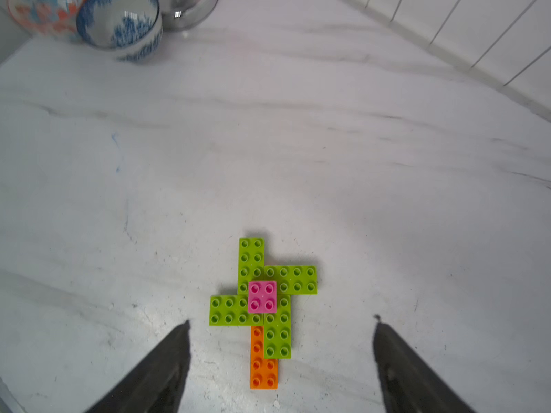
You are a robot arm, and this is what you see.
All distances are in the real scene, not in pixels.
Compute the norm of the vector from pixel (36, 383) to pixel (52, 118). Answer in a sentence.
The Euclidean distance from pixel (36, 383) to pixel (52, 118) measures 34.8 centimetres.

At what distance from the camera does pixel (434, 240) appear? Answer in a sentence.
From where the picture was taken, pixel (434, 240) is about 30.5 centimetres away.

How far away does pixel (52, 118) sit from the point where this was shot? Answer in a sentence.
Measured from the camera, pixel (52, 118) is 38.4 centimetres away.

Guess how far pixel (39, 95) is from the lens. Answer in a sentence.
Pixel (39, 95) has a depth from the camera of 39.6 centimetres.

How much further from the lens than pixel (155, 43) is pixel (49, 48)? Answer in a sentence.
The depth of pixel (49, 48) exceeds that of pixel (155, 43) by 6.1 centimetres.

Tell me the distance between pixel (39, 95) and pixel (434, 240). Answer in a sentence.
The actual distance between pixel (39, 95) and pixel (434, 240) is close to 64.5 centimetres.

